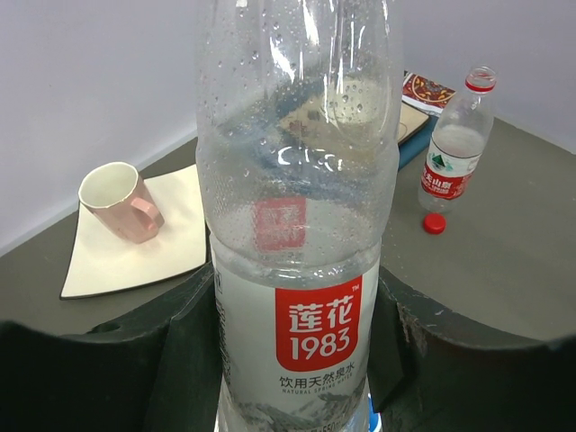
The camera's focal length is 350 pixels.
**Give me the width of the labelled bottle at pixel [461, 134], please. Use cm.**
6.4 cm.

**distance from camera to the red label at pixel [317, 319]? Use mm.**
90 mm.

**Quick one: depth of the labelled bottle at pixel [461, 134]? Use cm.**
42.5 cm.

